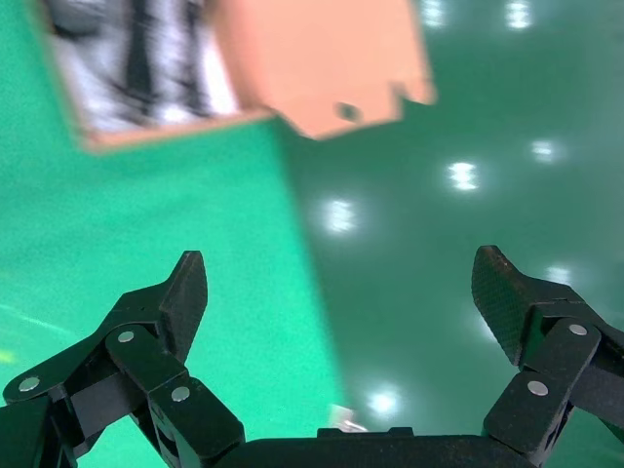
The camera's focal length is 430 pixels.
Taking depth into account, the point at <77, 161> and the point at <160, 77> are 0.117 meters apart.
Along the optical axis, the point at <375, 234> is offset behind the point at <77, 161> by 0.196 meters.
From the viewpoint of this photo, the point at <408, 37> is 0.525 meters away.
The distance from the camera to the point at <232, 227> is 0.470 meters.
